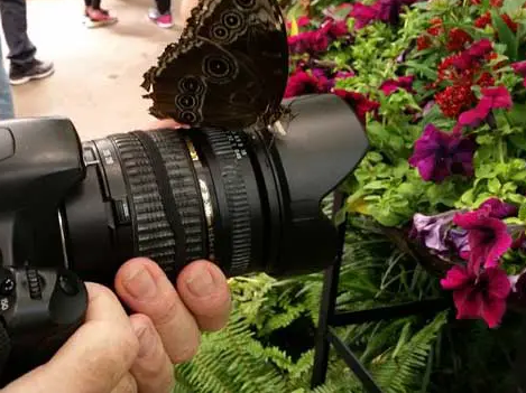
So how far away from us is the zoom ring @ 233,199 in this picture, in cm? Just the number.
53.0
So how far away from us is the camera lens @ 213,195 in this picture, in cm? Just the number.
53.1
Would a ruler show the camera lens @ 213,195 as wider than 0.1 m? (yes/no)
no
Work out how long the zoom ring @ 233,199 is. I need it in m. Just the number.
0.071
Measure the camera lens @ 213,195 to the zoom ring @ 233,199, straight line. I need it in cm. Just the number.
1.0
